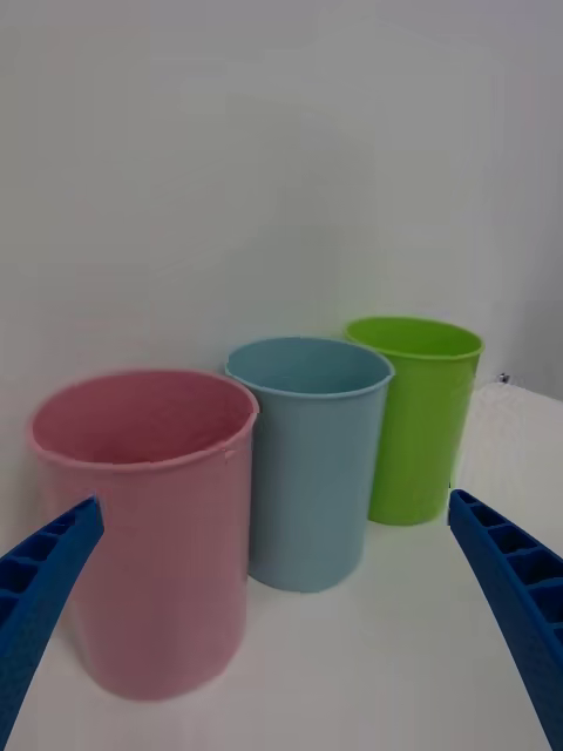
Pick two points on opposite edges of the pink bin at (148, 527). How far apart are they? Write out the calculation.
Real span ≈ 27.0 cm
Edges: (127, 699), (147, 371)
Span in pixels = √((147 − 127)² + (699 − 371)²) = 329 px
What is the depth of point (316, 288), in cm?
56.2
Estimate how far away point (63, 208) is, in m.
0.357
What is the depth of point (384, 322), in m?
0.619
